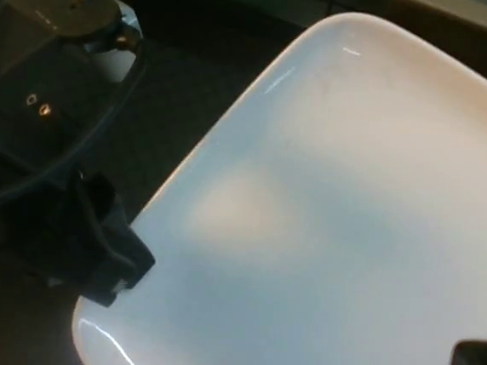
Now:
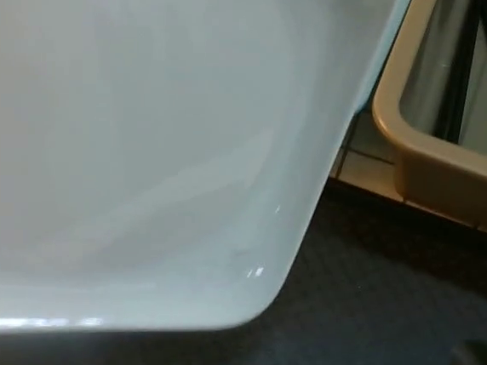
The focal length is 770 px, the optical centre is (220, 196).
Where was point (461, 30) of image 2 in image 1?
out of view
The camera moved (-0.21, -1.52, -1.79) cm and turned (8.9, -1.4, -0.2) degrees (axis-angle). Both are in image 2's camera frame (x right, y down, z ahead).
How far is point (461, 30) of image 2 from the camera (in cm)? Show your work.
Match in image 1: out of view, so can't triangulate
Depth ~ 61.9 cm
